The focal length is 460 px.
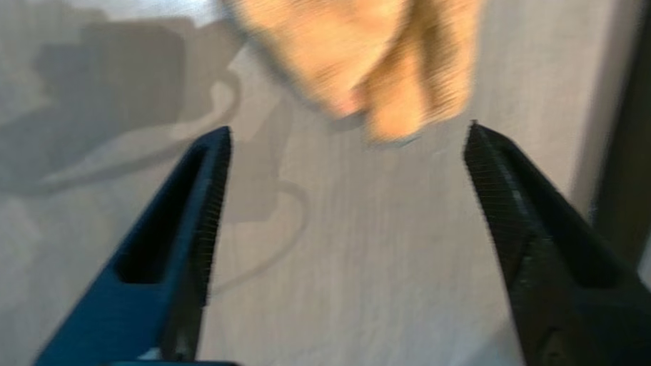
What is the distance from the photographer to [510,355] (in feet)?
1.602

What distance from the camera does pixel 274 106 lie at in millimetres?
278

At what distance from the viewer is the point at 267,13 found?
22.7 centimetres

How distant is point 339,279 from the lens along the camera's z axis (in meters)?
0.358

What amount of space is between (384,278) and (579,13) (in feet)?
0.812

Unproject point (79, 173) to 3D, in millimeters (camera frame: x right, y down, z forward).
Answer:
(-138, -5, 251)

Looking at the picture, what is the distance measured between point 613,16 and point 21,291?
444 millimetres

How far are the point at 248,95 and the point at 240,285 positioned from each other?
0.138 meters

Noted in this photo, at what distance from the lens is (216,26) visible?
245 mm

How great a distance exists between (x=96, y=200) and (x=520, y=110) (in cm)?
30.3

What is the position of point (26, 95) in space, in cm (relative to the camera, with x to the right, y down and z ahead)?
(-15.2, -4.4, 22.5)

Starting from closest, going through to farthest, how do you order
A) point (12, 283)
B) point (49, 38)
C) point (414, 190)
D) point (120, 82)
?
point (49, 38)
point (120, 82)
point (12, 283)
point (414, 190)

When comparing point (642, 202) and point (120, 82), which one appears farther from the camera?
point (642, 202)

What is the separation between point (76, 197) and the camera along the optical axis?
0.840ft

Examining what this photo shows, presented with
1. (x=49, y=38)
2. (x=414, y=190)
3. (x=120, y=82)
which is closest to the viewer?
(x=49, y=38)

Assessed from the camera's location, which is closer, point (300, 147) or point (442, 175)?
point (300, 147)

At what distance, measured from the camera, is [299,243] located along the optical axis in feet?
1.083

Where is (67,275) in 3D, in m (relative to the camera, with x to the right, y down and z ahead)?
(-0.157, 0.055, 0.274)

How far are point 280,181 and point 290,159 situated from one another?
0.016 metres

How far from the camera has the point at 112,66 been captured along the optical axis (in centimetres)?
23.4

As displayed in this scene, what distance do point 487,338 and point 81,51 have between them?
1.389ft

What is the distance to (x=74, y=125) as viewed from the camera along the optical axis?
239 mm

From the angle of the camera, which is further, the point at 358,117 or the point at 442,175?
the point at 442,175
